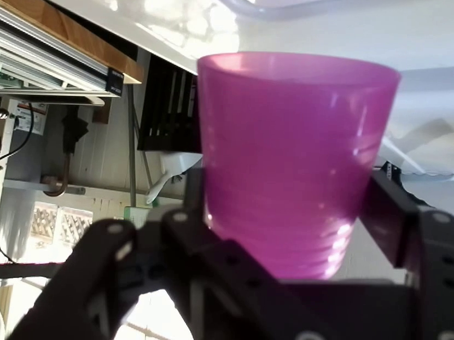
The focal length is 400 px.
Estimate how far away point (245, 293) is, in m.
0.083
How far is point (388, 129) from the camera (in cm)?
43.0
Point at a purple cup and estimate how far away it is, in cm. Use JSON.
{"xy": [298, 121], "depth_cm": 12.6}
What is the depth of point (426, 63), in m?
0.220
